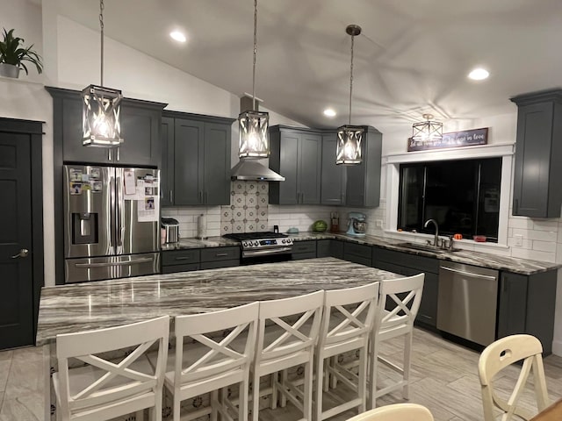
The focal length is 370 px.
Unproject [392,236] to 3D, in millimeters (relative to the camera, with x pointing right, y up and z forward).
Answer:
(1552, -362, 5156)

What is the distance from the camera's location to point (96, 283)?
2.44 m

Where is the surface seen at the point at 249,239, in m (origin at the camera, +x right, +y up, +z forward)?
(-0.39, -0.35, 4.59)

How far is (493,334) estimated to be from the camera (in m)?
3.45

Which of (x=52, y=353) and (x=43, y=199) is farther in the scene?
(x=43, y=199)

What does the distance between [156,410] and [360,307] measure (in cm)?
125

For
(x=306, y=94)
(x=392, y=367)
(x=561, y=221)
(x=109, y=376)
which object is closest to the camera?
(x=109, y=376)

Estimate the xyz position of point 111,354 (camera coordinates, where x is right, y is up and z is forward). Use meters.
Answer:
(-0.96, -0.82, 2.10)

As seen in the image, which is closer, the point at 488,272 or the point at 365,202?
the point at 488,272

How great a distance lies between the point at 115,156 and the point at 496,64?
11.7 feet

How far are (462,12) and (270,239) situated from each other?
309 centimetres

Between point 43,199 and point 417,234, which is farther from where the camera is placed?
point 417,234

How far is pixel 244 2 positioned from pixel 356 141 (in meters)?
1.49

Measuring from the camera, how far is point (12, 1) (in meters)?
3.68

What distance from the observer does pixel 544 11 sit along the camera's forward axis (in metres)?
2.38

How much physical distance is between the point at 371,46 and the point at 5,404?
399cm

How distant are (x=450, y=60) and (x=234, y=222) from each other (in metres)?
3.23

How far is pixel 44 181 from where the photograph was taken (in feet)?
11.7

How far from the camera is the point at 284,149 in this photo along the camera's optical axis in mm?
5160

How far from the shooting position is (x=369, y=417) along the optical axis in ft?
3.35

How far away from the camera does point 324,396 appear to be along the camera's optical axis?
2.80 meters

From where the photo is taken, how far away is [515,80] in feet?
10.5

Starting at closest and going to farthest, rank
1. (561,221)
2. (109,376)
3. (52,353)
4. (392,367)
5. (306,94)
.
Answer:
(109,376) → (52,353) → (392,367) → (561,221) → (306,94)
